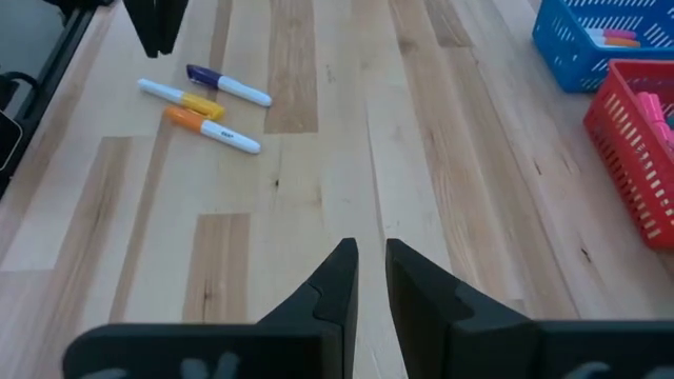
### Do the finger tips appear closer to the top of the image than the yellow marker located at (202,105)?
No

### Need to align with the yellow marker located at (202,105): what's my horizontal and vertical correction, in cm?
left: 12.4 / up: 2.2

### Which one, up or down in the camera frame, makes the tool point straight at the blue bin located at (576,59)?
up

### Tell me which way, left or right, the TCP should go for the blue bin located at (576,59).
right

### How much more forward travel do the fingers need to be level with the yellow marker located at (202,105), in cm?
19.6

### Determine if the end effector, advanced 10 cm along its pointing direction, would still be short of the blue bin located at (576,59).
Yes

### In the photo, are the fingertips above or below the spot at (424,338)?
Above

